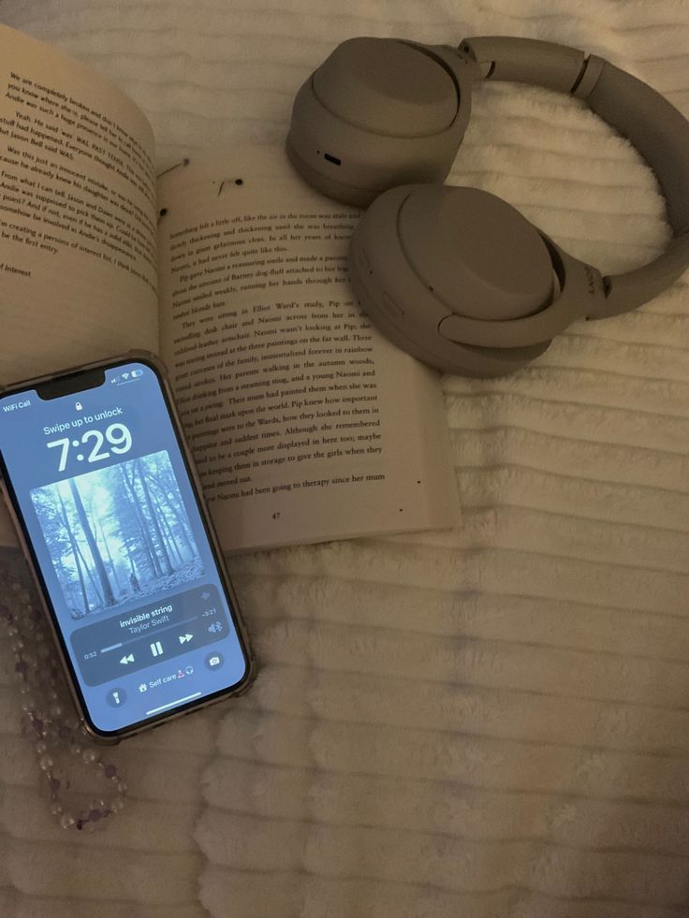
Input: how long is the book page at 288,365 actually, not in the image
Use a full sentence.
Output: A ruler laid along the book page at 288,365 would read about 17.8 centimetres.
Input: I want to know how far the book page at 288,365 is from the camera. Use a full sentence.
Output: In camera coordinates, the book page at 288,365 has a depth of 53.8 centimetres.
